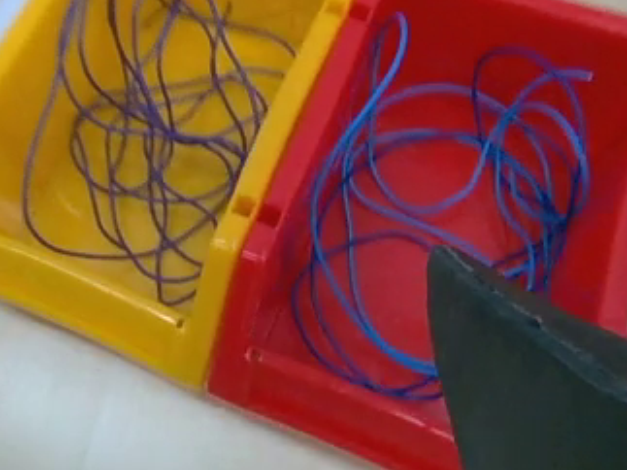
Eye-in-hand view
closest between the red bin at (342, 410) and pixel (422, 360): the red bin at (342, 410)
depth reading for the yellow bin at (72, 272): 28.6 cm
depth reading for pixel (311, 259): 33.2 cm
